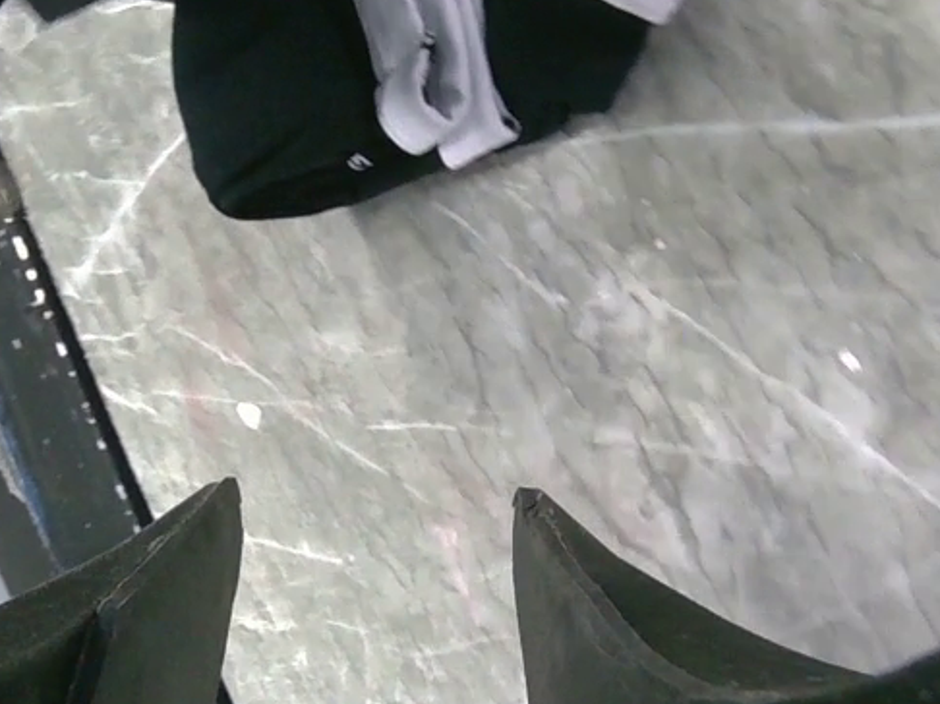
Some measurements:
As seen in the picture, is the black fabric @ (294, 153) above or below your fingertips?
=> Above.
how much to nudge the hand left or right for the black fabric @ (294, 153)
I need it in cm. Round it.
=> 2 cm left.
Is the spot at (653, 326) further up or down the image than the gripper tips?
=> Up.
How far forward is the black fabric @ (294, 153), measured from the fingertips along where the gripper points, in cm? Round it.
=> Approximately 9 cm.
